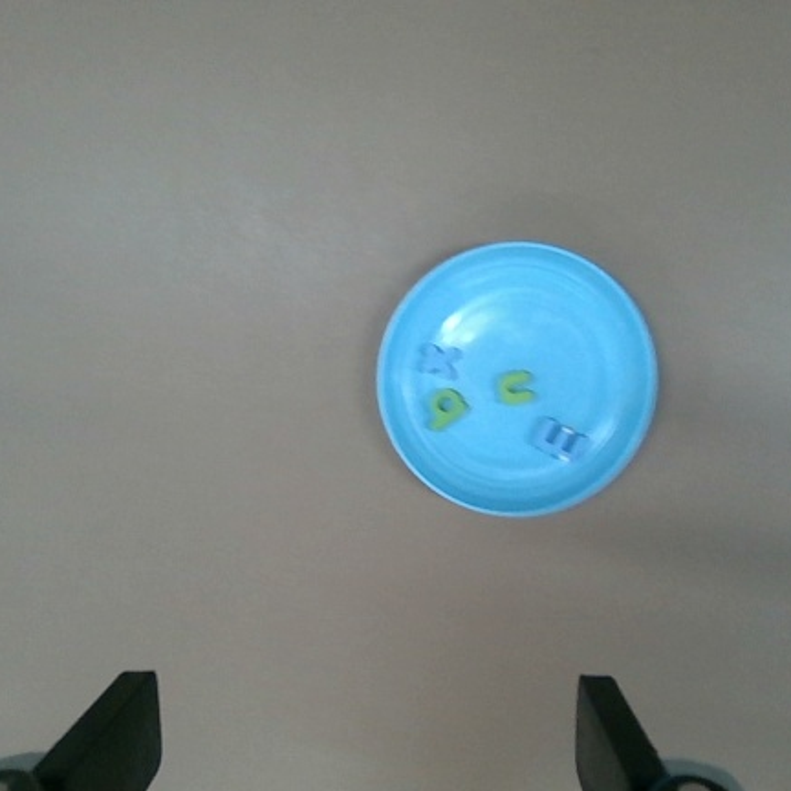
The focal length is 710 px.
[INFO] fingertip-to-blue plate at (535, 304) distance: 41.3 cm
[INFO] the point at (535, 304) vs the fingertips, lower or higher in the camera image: higher
